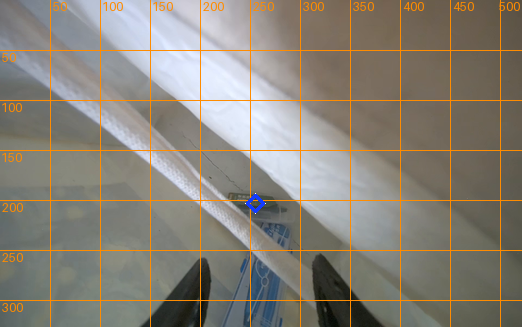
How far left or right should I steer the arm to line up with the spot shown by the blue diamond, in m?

left by 0.009 m

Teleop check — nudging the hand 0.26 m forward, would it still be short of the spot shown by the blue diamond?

no

